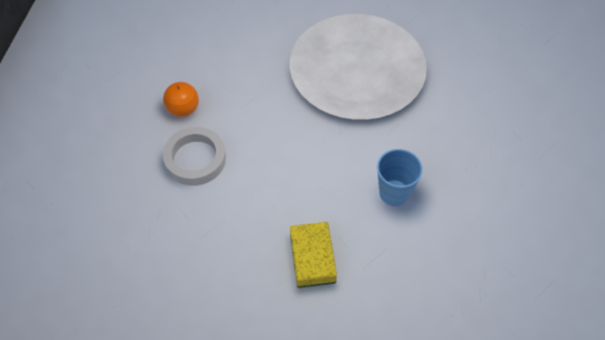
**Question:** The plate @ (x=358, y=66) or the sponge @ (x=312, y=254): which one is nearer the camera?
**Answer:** It looks like the sponge is nearer.

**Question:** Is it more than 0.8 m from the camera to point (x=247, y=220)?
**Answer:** Yep

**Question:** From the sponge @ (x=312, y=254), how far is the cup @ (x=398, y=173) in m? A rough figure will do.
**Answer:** Looks like 0.2 m.

